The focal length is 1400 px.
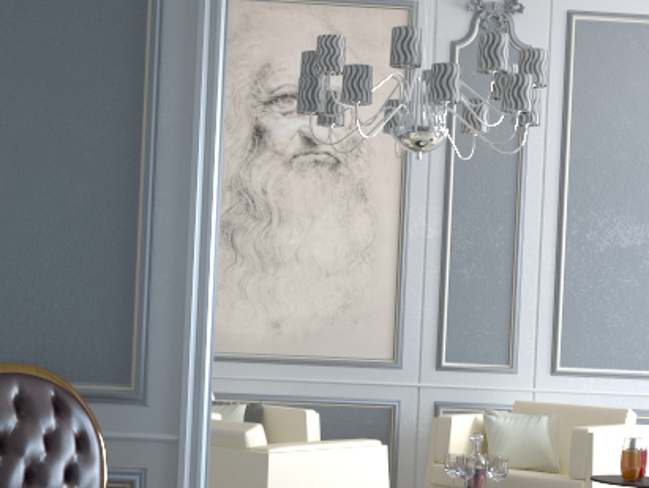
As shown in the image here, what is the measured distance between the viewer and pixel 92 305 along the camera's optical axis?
325 cm

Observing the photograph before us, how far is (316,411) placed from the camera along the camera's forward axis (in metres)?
6.98

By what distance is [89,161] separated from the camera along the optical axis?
3268mm

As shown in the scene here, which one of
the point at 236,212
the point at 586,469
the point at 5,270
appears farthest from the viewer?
the point at 236,212

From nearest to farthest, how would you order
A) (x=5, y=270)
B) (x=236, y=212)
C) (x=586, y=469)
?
1. (x=5, y=270)
2. (x=586, y=469)
3. (x=236, y=212)

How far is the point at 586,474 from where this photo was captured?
5.99 m

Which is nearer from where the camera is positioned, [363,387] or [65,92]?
[65,92]

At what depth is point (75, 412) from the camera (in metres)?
3.08

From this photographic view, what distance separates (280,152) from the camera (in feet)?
23.0

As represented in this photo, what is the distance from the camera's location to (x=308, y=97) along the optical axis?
18.4ft

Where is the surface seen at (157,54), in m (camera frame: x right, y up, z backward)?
(-0.39, 0.44, -3.29)

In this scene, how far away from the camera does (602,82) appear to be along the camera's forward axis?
23.9 ft

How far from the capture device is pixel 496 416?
6626 millimetres

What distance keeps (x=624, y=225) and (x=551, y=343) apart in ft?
2.32

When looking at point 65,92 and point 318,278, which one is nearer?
point 65,92

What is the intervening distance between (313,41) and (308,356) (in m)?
1.57

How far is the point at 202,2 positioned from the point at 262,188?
3.69 meters

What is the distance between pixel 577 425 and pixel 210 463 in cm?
267

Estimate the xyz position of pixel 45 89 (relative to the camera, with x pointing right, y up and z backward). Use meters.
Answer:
(-0.65, 0.36, -3.26)

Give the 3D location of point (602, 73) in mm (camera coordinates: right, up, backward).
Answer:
(1395, 856, -7296)

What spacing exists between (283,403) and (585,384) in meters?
1.54

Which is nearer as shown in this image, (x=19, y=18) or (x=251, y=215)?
(x=19, y=18)

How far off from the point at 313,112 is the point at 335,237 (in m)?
1.47
